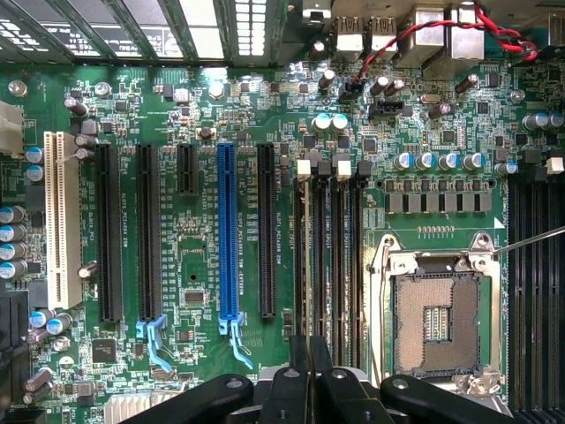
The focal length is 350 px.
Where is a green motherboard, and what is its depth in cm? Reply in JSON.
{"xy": [171, 123], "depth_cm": 18.5}
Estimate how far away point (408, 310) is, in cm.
19.6
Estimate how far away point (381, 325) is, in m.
0.180
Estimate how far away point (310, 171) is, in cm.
17.1
